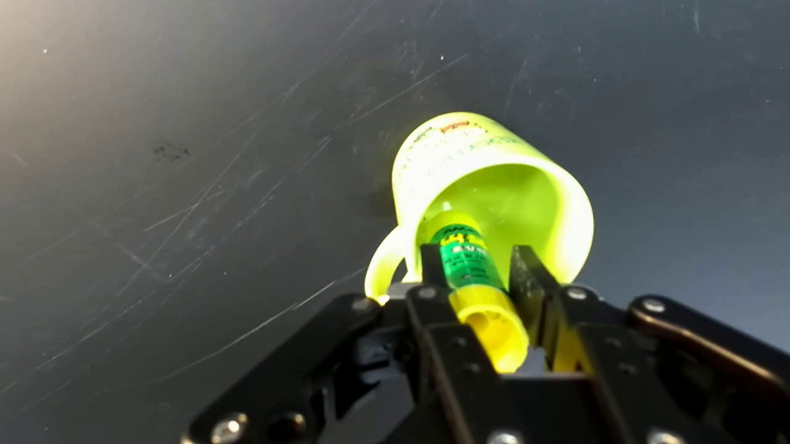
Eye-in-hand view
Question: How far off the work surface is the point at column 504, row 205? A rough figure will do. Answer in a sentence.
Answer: Its height is 28 millimetres.

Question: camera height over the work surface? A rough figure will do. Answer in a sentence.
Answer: The camera is at 271 millimetres.

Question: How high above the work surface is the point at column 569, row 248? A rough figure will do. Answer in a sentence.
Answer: It's 93 millimetres up.

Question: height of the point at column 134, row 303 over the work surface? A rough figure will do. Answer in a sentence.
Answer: It's 0 millimetres up.

